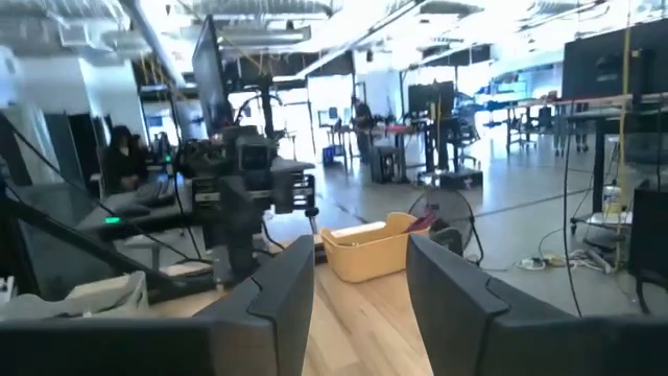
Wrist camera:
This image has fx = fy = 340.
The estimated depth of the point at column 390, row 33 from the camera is 5.190 metres.
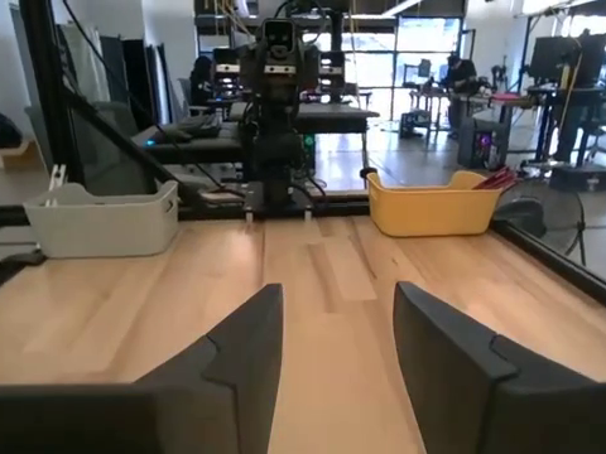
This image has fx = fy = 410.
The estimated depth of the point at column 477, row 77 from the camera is 4.640 metres.
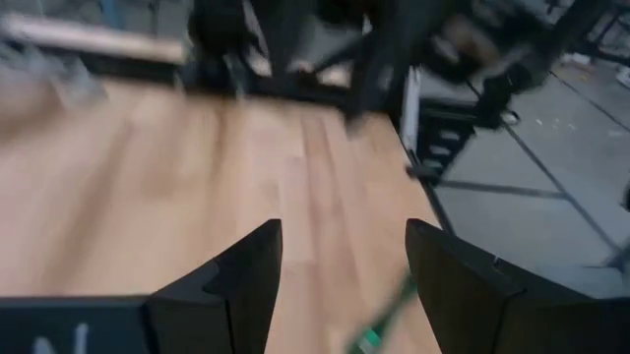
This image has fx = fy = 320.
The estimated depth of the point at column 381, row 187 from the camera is 0.513 metres.
